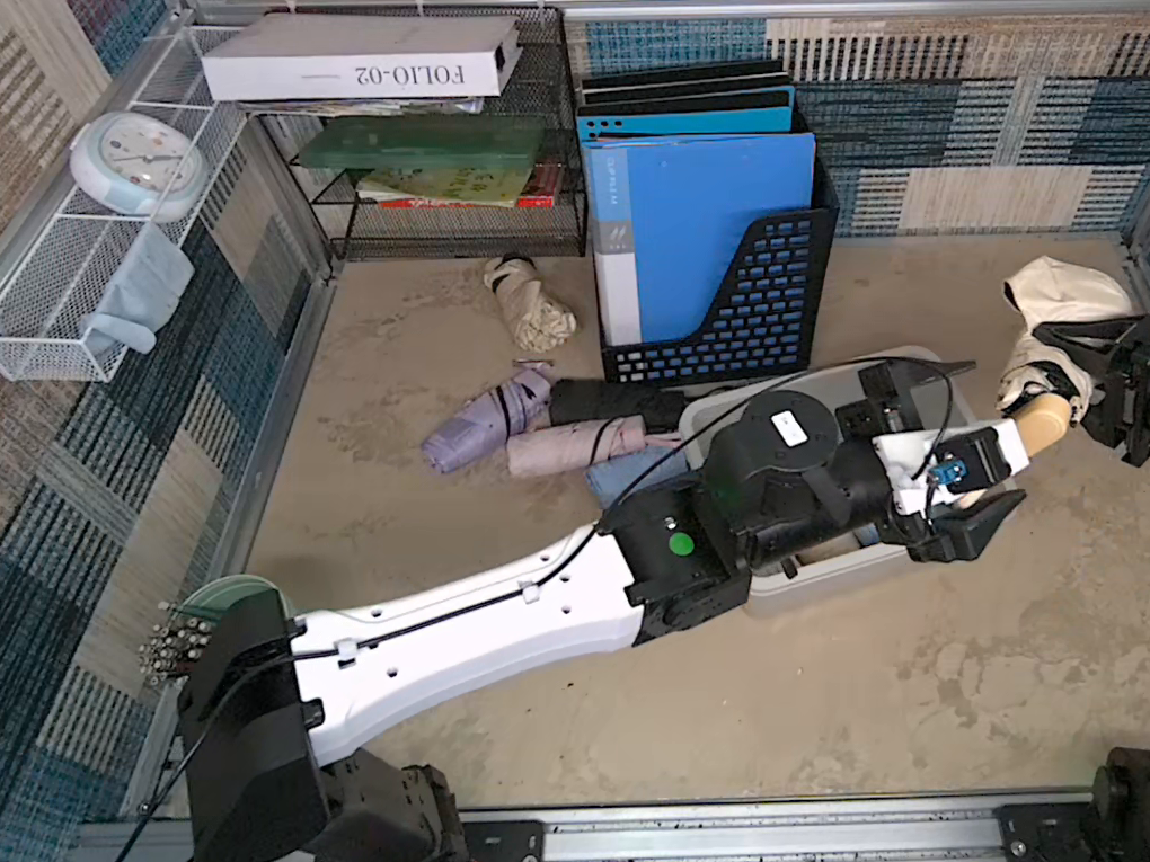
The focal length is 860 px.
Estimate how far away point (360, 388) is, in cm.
108.9
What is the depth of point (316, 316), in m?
1.214
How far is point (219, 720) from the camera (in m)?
0.454
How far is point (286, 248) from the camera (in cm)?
118.5
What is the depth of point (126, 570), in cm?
84.4
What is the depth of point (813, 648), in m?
0.878
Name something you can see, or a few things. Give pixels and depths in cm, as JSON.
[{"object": "white round clock", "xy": [147, 168], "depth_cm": 76.6}, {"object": "green book on shelf", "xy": [362, 143], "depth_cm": 99.4}, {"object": "teal file folder", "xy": [768, 109], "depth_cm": 95.6}, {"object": "red and green book", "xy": [538, 187], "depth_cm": 103.5}, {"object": "white FOLIO-02 box", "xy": [480, 53], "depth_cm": 80.6}, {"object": "black wire shelf rack", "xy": [502, 175], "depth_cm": 104.0}]
